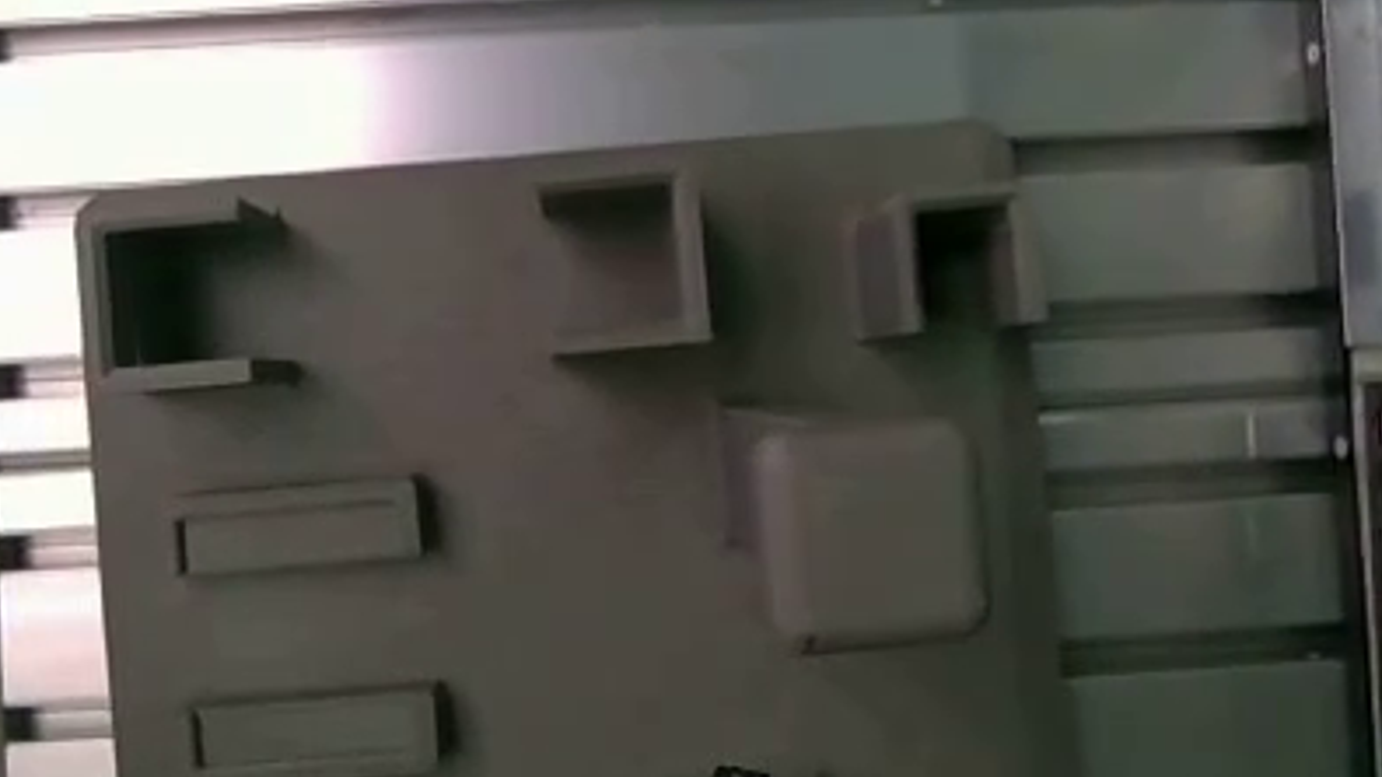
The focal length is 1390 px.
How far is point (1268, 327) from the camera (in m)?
0.332
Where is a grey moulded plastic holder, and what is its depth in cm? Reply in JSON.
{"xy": [991, 260], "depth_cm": 29.9}
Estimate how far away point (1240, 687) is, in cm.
32.7
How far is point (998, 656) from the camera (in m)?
0.321
